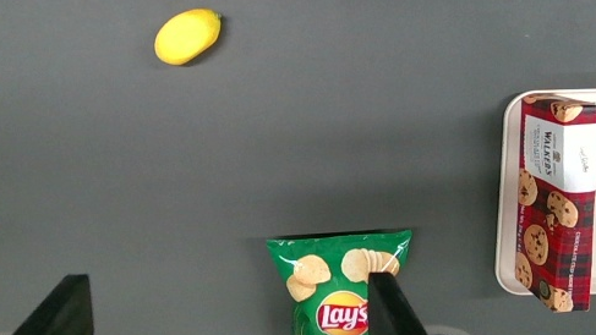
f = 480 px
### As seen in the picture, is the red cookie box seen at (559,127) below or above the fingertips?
Above.

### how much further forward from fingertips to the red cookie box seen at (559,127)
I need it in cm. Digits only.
31.3

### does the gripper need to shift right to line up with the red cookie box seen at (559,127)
Yes.

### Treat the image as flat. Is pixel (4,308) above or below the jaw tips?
Below.

